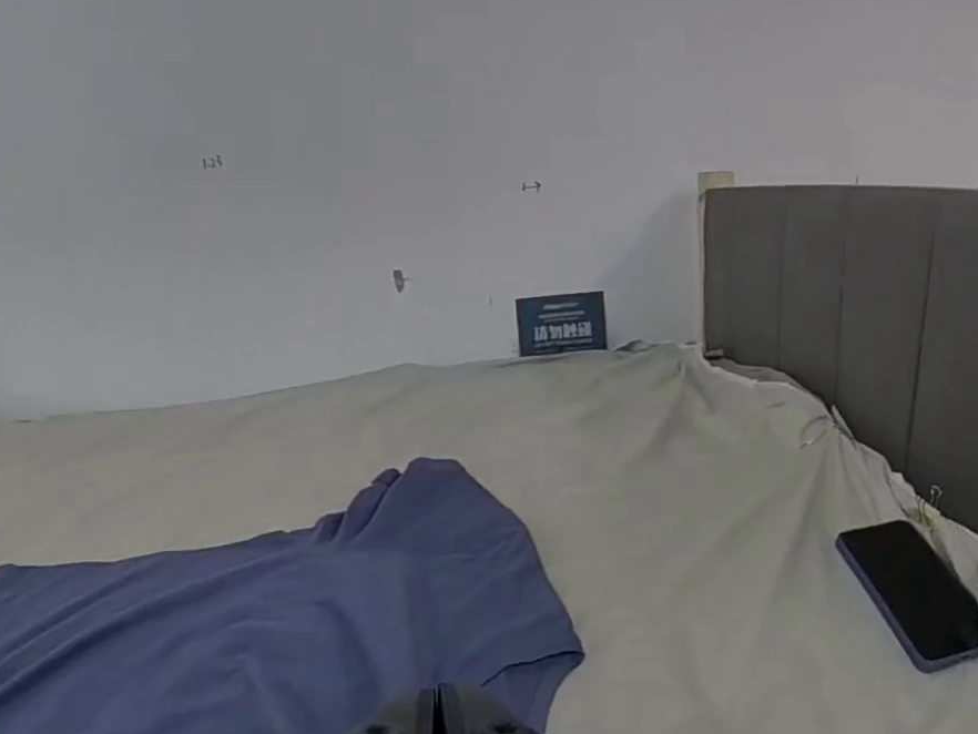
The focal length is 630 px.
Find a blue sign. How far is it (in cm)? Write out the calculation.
Location: (548, 320)
Edge pixels: (518, 327), (604, 320)
Span in pixels = sqrt((604 - 518)**2 + (327 - 320)**2) = 86 px
Physical span ~ 17.4 cm
Distance from the camera = focal length * physical span / span in pixels = 630 * 17.4 / 86 = 127.5 cm
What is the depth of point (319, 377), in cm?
124.5
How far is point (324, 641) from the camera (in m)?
0.451
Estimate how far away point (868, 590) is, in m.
0.409
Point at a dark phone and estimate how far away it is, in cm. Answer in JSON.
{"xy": [917, 592], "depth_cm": 38.4}
